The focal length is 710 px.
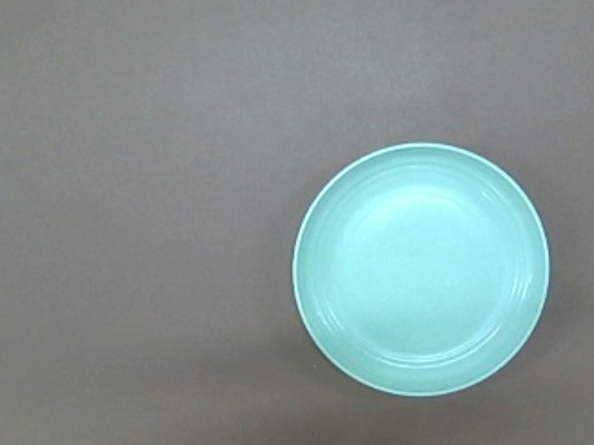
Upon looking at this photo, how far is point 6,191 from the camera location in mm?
583

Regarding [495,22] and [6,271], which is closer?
[495,22]

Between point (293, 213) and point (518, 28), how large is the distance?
22.4 centimetres

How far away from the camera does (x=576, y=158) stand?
0.547 meters

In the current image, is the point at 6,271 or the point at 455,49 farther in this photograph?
the point at 6,271

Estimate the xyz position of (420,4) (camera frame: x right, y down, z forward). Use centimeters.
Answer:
(9.5, -16.5, 55.1)

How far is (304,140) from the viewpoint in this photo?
22.16 inches

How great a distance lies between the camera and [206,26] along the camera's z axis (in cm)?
56.3

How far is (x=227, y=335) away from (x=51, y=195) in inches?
7.01

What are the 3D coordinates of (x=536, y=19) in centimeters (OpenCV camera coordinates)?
(18.4, -15.5, 54.5)

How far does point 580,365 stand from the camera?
0.555 m

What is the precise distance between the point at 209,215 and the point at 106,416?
191mm

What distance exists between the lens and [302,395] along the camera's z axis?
57.3cm

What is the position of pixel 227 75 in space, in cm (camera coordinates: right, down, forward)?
(-5.2, -11.2, 56.4)

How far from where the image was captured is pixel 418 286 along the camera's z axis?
55.8 cm

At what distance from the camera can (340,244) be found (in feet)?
1.840

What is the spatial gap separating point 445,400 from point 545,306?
0.369ft

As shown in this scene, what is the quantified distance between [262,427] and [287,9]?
0.333 meters

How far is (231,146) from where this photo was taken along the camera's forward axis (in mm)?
567

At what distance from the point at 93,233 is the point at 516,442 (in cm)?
38.8
